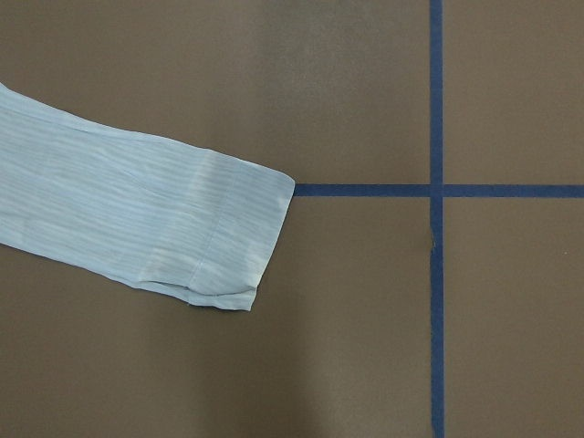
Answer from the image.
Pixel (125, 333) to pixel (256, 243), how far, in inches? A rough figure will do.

5

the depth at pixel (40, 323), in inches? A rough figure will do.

14

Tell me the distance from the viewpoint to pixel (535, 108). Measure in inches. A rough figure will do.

13

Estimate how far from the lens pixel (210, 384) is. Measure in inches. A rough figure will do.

13

